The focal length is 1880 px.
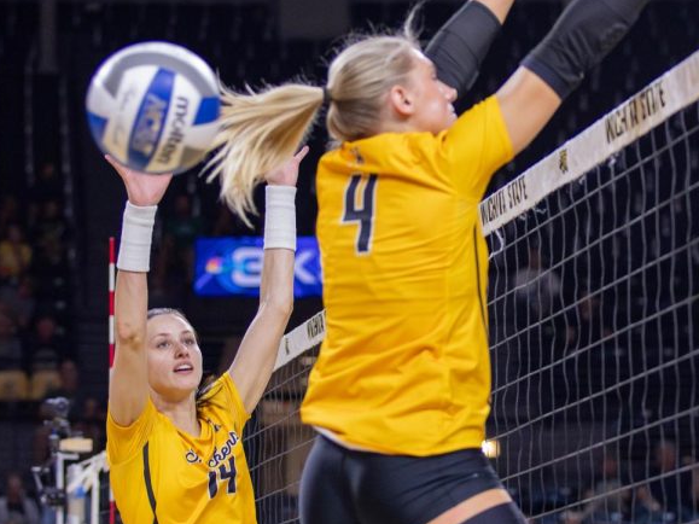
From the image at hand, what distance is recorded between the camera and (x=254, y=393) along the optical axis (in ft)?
20.7

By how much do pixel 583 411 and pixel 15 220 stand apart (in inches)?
296

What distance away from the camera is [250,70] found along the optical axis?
75.2ft

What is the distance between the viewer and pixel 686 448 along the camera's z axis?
17.7 metres

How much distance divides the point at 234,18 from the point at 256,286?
14.7 ft

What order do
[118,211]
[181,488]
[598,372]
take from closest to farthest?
[181,488]
[598,372]
[118,211]

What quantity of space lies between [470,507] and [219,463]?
2363mm

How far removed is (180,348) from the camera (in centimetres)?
615

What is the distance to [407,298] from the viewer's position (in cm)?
391

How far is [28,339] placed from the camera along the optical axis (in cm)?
2006

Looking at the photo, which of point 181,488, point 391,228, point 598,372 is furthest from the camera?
point 598,372

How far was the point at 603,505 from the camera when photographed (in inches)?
646

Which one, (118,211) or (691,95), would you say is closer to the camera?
(691,95)

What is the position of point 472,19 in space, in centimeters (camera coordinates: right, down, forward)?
(28, -55, 429)

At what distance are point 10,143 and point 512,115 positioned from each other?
1975cm

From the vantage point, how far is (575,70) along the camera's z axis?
3.91 meters

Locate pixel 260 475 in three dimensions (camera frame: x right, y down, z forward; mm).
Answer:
(-423, 1011, 8912)

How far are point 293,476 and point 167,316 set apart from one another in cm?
453

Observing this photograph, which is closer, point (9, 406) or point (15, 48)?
point (9, 406)

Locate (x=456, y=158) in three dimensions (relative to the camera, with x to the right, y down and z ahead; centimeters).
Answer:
(22, -21, 390)

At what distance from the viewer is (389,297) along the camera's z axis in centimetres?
392

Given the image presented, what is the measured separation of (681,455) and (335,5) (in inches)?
333
